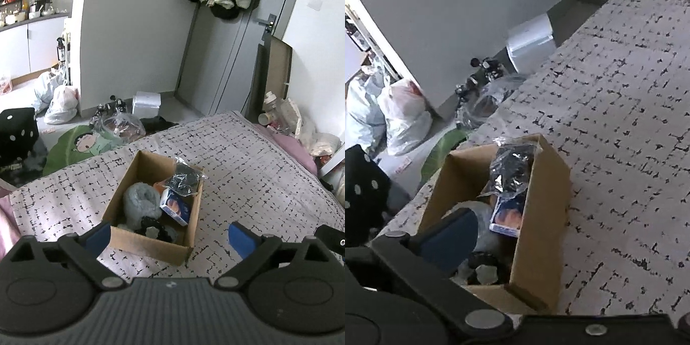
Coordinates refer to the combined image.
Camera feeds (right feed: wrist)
| closer: the point at (527, 67) or the bag at (511, 172) | the bag at (511, 172) |
| far object the cushion at (345, 197) vs the box at (541, 242) | the cushion |
| the point at (664, 254) observed depth | 0.37 meters |
